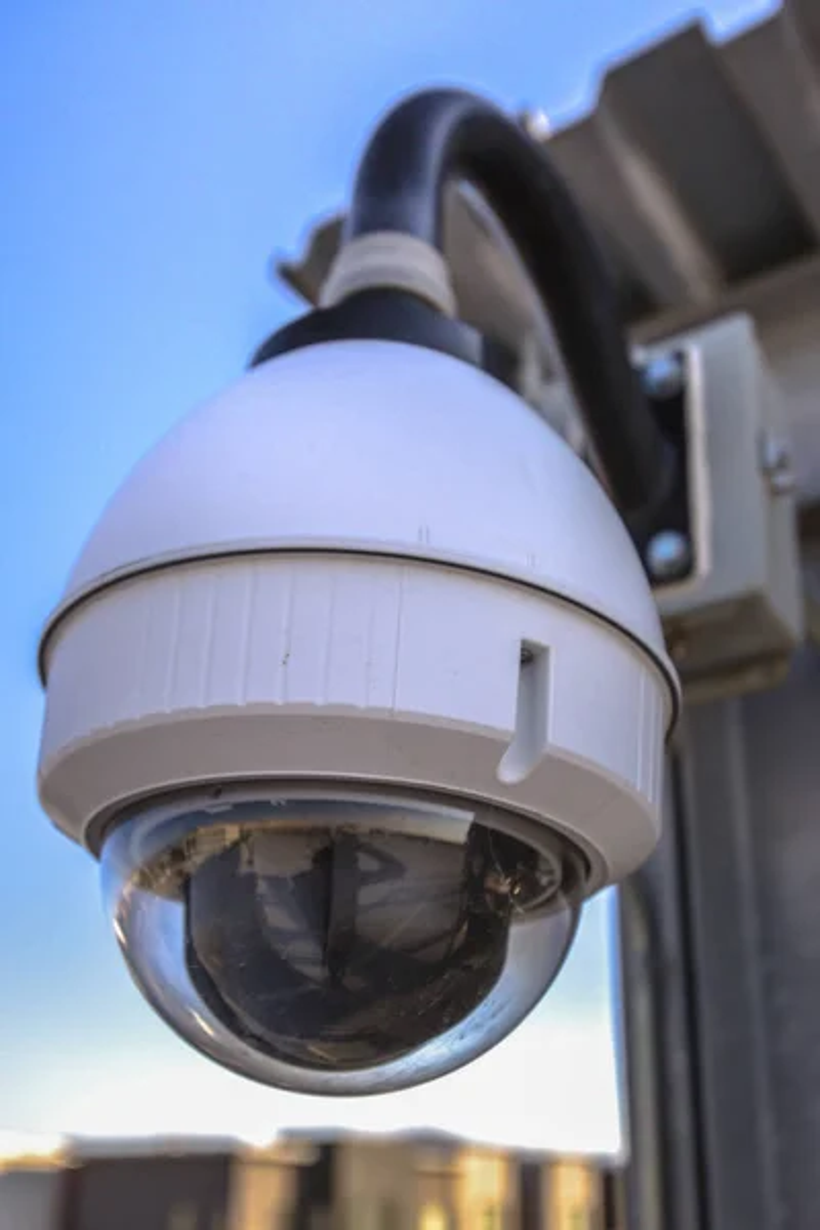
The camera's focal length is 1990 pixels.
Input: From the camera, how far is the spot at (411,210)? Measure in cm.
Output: 84.4
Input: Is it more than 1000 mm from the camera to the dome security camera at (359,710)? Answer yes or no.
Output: no
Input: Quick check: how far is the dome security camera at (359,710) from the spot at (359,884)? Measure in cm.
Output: 7.5
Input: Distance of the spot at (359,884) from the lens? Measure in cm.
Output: 67.1
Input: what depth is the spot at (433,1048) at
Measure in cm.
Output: 70.4
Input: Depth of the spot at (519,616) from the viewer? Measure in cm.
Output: 65.5
